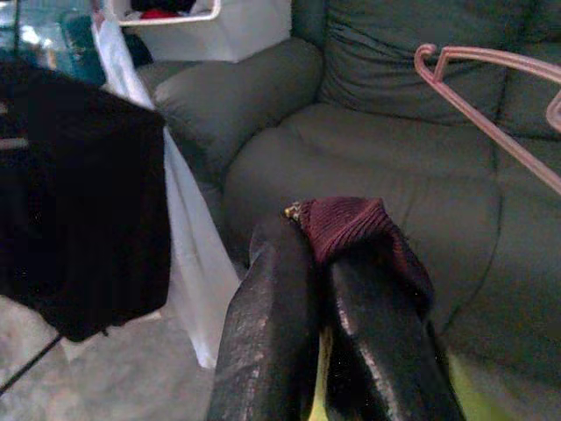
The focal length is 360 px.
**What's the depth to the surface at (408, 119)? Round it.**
Approximately 92 cm.

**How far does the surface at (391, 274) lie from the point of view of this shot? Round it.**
Approximately 7 cm.

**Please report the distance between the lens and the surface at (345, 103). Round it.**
Approximately 97 cm.

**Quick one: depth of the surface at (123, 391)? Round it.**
Approximately 82 cm.

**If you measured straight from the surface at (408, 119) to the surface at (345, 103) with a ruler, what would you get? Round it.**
Approximately 17 cm.

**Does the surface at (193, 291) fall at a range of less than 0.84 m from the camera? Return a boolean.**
True

